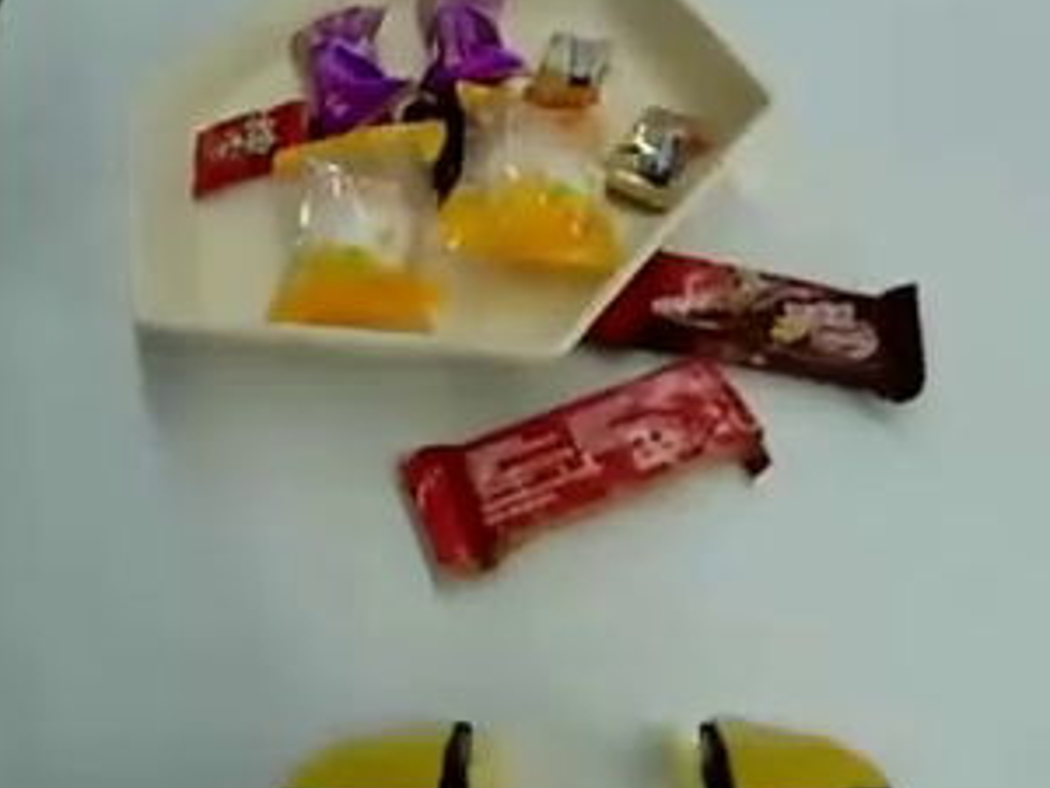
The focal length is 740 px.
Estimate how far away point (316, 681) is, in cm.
16.1
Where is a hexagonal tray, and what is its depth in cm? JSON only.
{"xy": [204, 253], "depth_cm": 21.1}
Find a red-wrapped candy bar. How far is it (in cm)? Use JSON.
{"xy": [687, 306], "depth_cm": 19.5}
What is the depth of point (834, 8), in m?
0.292
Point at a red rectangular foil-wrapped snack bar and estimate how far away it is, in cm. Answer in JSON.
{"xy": [484, 492], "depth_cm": 17.2}
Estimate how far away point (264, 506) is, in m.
0.180
